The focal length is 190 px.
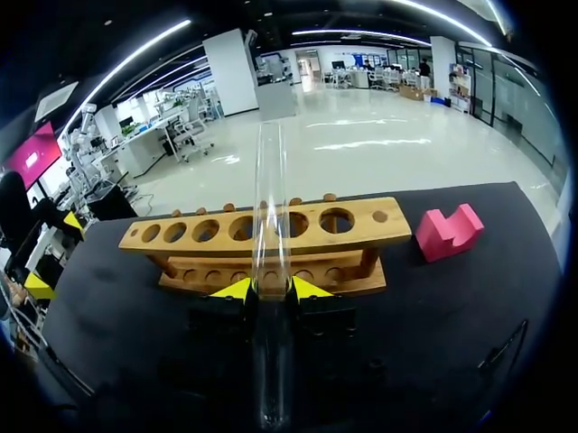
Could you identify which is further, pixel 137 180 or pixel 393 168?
pixel 137 180

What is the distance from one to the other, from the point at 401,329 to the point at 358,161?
1.995 metres

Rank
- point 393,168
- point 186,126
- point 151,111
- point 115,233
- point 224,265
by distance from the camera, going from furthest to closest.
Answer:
point 151,111
point 186,126
point 393,168
point 115,233
point 224,265

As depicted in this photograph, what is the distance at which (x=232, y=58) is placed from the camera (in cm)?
349.7

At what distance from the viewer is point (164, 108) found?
3.431 m

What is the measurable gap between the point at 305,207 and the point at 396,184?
1738 millimetres

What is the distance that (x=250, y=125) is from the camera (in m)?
3.453

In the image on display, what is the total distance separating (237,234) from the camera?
12.7 cm

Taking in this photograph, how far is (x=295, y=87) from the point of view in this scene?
500.1 centimetres

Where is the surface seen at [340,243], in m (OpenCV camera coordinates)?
(0.035, 0.018, 0.100)

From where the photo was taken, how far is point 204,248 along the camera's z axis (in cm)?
11.6

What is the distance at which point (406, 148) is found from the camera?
192.1 centimetres

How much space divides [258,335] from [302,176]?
178.9 cm

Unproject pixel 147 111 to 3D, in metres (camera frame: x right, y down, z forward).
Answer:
(-4.269, -3.260, 4.607)

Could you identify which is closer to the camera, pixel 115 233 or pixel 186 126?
pixel 115 233

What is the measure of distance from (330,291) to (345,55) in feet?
24.070

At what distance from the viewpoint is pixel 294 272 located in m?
0.168
